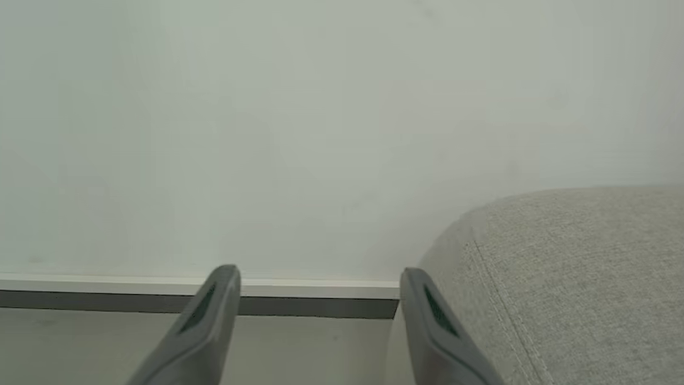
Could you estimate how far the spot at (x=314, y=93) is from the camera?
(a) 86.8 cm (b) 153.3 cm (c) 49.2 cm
c
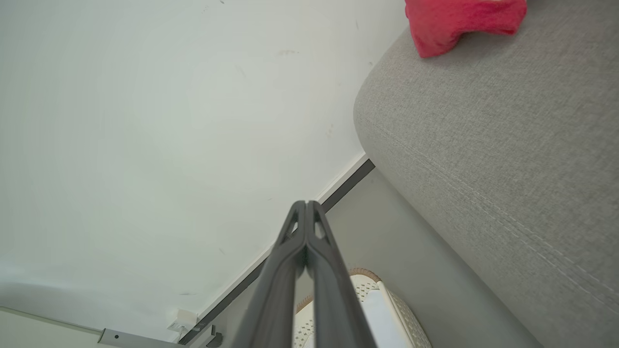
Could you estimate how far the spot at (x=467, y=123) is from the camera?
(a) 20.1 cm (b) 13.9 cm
a
